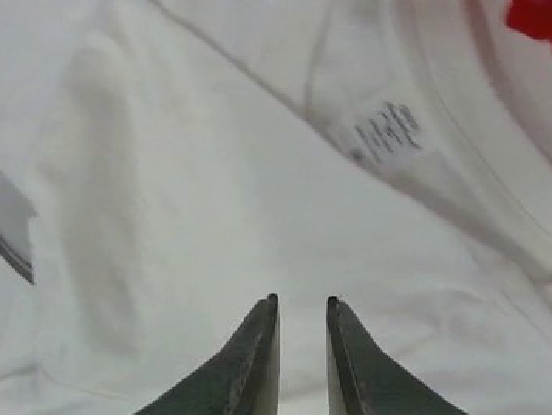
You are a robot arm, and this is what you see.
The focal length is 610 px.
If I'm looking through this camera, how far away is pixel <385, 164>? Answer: 9.0 inches
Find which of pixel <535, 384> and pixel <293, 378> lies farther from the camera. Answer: pixel <293, 378>
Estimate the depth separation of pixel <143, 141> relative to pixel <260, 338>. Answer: 6.1 inches
